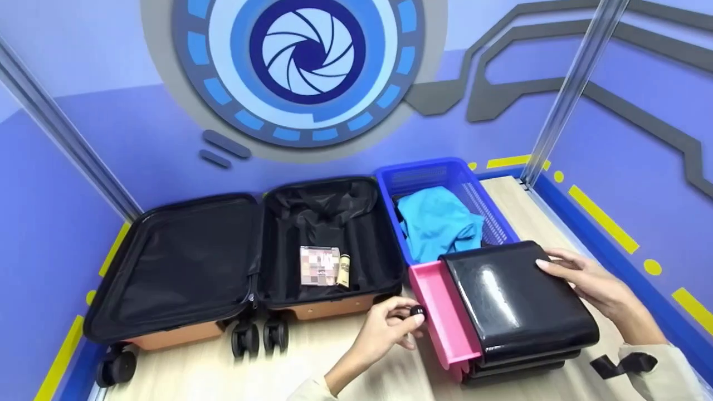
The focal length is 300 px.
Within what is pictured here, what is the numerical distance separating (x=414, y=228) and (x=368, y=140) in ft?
0.897

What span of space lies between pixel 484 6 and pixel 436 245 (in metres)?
0.530

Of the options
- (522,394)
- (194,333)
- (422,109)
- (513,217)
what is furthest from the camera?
(513,217)

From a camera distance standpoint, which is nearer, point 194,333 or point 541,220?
point 194,333

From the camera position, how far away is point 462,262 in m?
0.543

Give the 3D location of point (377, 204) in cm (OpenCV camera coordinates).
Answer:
(7.2, 2.7, 82.9)

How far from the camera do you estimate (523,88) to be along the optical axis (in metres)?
0.771

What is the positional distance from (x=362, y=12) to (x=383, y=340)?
0.601 meters

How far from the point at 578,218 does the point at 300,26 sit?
0.885 metres

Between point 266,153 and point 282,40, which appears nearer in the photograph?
point 282,40

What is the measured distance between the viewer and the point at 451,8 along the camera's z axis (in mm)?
611

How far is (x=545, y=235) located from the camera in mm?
793

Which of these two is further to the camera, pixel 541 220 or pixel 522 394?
pixel 541 220

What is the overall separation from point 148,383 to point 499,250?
742mm

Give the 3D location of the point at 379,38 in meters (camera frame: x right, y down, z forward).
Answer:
(0.058, -0.334, 0.630)

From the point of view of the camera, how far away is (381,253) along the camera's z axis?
73.9cm

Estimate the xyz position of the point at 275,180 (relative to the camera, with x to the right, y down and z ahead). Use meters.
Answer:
(-0.219, -0.043, 0.842)

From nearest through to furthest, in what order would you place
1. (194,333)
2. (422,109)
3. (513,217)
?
(194,333) → (422,109) → (513,217)

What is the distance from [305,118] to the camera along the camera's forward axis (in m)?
0.735

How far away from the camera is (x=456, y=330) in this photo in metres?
0.511

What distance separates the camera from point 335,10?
57.5 centimetres

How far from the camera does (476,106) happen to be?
79.0 cm

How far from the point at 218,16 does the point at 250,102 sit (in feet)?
0.581
